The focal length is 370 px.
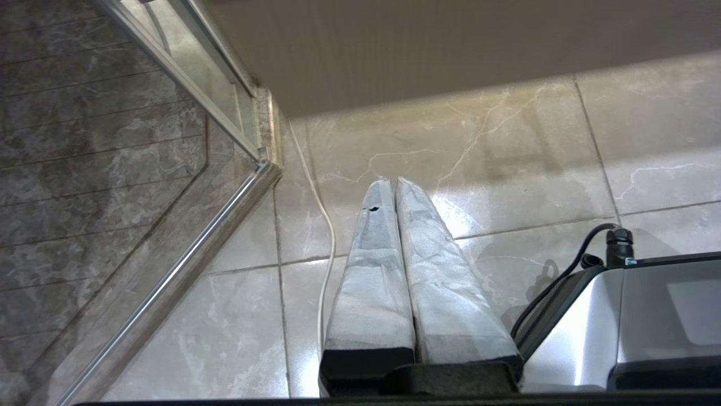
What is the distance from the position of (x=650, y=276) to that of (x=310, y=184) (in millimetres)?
492

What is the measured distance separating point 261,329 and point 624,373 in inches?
18.57

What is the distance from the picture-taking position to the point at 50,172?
2.128 ft

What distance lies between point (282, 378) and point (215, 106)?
0.409m

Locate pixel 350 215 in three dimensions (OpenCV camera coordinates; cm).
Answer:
(-1.2, 0.0, 63.6)

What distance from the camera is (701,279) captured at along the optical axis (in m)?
0.346

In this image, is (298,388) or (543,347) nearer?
(543,347)

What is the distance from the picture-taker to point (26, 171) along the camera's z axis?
25.67 inches

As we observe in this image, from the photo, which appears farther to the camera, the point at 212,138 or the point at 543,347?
the point at 212,138

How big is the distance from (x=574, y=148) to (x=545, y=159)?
5.7cm

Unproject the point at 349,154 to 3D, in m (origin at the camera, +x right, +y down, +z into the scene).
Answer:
(-0.013, -0.111, 0.664)

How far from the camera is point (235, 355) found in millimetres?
574

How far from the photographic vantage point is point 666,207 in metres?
0.594

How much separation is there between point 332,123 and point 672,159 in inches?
23.31

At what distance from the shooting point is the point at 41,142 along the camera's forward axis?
0.665m

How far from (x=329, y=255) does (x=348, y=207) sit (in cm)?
8.9

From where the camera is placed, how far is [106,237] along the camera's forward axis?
2.005 ft

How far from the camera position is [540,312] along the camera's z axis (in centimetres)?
39.3

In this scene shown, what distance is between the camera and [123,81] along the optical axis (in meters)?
0.686

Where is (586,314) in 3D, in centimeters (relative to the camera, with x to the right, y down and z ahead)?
(22.0, 9.4, 34.5)

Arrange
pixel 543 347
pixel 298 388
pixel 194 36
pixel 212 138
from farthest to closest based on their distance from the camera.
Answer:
pixel 212 138 > pixel 298 388 > pixel 194 36 > pixel 543 347

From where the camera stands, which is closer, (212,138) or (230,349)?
(230,349)

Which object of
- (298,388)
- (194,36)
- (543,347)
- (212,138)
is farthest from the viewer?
(212,138)
